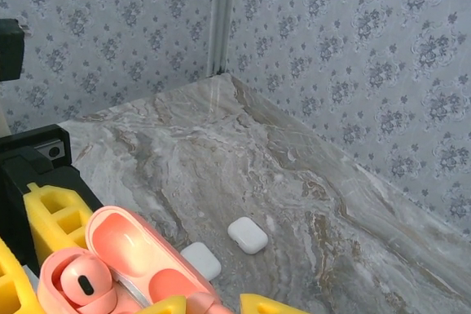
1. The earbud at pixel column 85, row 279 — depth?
10.1 centimeters.
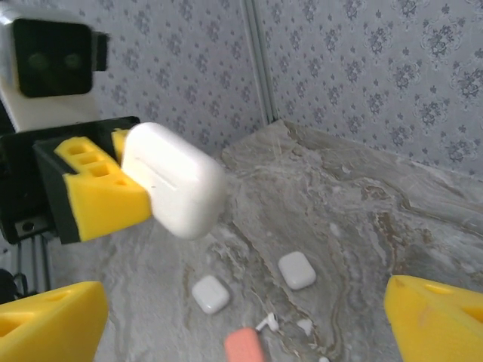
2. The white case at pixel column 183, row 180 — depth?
12.6 centimeters.
